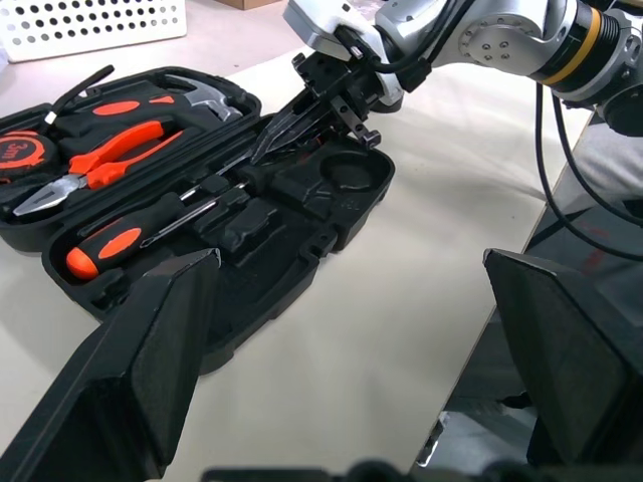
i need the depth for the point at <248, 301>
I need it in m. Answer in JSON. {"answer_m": 0.232}
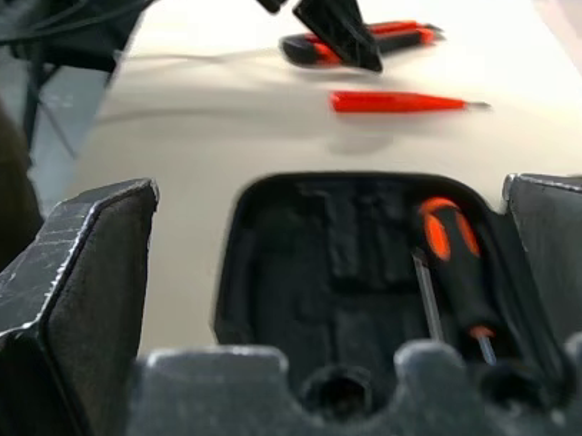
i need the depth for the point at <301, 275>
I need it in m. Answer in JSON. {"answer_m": 0.280}
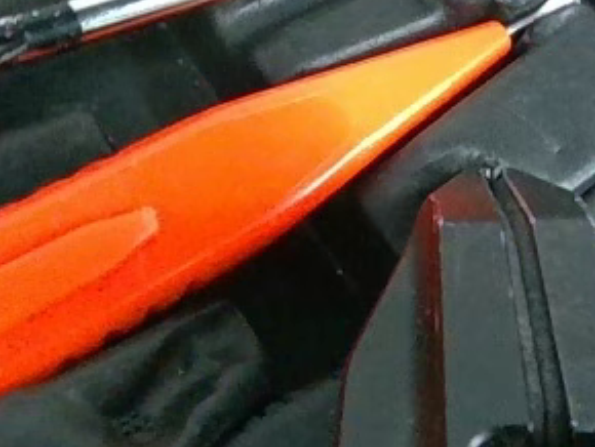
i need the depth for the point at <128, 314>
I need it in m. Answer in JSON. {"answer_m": 0.086}
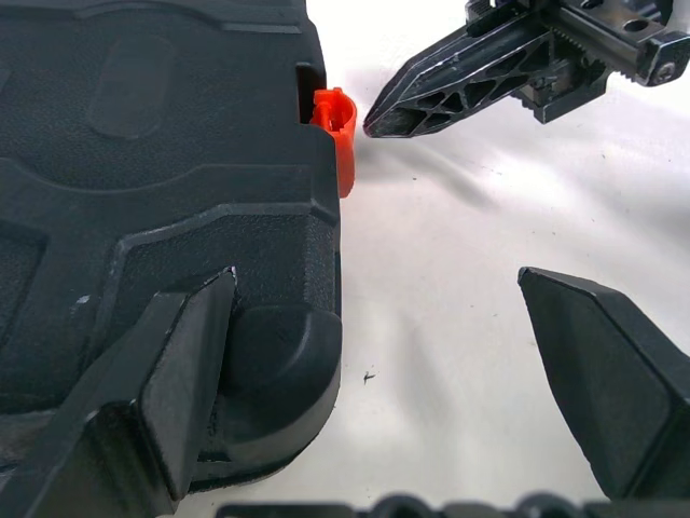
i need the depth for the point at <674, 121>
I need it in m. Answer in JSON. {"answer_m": 0.282}
